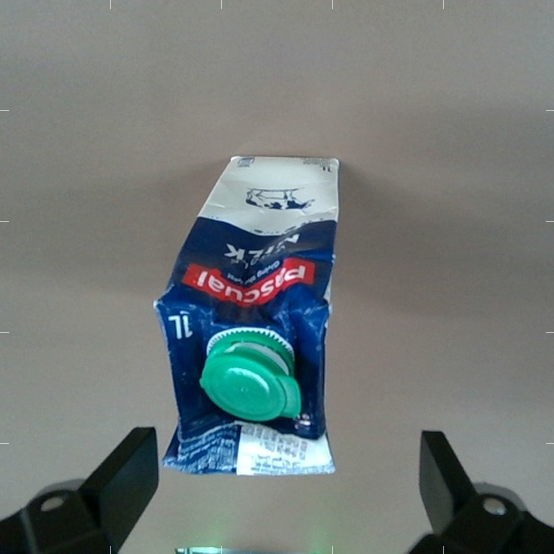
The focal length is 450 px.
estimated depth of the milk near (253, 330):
148 millimeters
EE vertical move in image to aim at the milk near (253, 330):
up
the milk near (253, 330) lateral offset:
12 millimeters to the left
